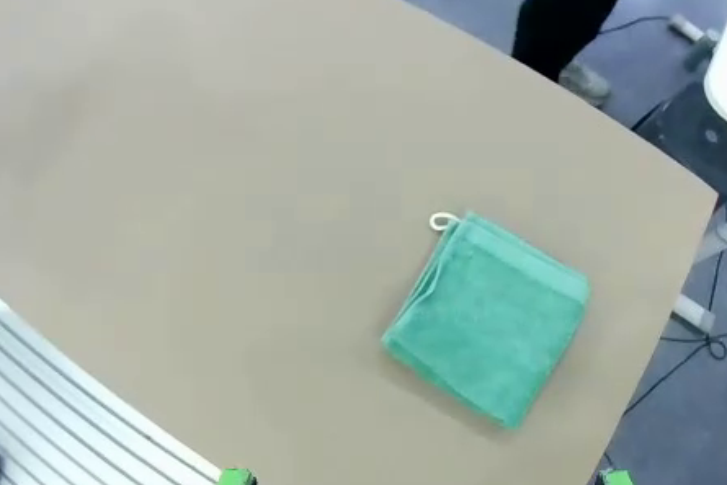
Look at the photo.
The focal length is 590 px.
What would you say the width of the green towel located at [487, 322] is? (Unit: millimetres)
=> 168 mm
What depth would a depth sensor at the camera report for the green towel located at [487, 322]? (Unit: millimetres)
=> 605 mm
